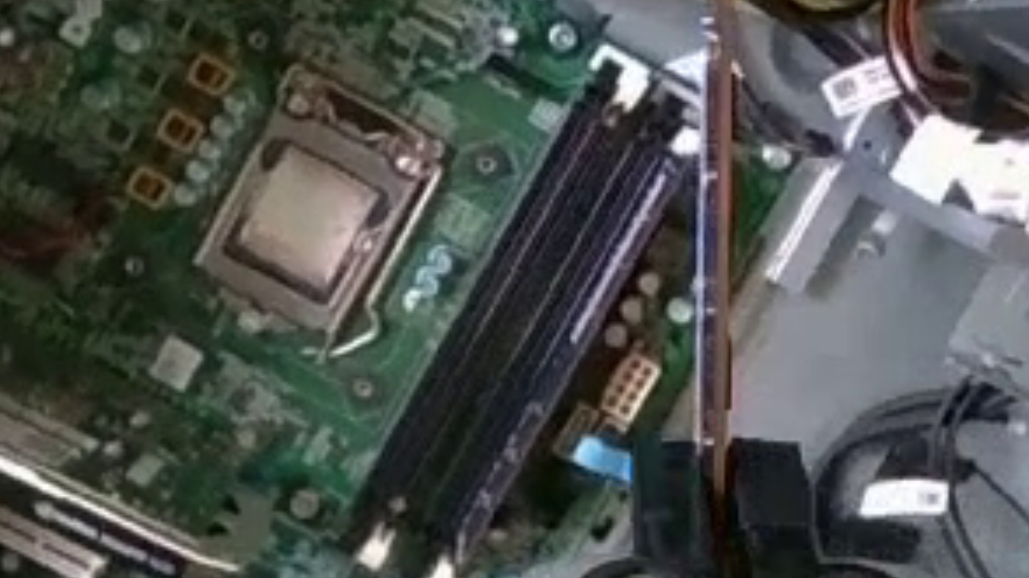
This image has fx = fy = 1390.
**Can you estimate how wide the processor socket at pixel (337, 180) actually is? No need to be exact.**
5 cm

